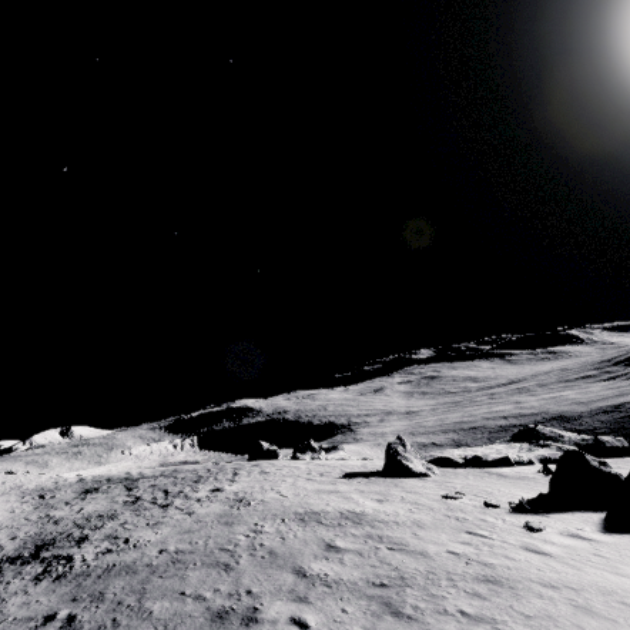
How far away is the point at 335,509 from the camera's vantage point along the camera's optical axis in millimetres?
20282

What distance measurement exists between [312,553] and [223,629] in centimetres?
453

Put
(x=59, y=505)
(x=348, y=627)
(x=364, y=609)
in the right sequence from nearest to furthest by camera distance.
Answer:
1. (x=348, y=627)
2. (x=364, y=609)
3. (x=59, y=505)

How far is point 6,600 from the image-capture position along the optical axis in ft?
53.2

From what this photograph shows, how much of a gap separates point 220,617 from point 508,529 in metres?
10.5

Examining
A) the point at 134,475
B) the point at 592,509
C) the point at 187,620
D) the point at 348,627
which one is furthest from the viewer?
the point at 134,475

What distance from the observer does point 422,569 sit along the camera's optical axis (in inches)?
505

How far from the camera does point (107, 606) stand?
1359 cm

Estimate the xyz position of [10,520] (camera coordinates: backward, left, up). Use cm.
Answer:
(-3332, 2048, -1405)

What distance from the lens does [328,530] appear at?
675 inches

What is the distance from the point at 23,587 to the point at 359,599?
13.0 meters

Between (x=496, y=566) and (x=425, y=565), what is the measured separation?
6.34 ft

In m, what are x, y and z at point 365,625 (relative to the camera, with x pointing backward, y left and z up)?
(-10.11, -1.14, -6.67)

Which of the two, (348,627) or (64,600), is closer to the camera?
(348,627)

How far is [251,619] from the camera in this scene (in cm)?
1110

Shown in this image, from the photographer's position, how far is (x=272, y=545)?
16.3 metres

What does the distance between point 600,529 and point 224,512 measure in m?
15.9

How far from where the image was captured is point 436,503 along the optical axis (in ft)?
68.6

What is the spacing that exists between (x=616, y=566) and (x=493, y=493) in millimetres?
11428

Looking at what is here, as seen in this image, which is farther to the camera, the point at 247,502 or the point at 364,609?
the point at 247,502

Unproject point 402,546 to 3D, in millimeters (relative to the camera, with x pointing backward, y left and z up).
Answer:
(-14842, -2877, -7436)

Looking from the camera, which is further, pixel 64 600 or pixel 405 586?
pixel 64 600

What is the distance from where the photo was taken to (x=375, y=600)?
11143 mm
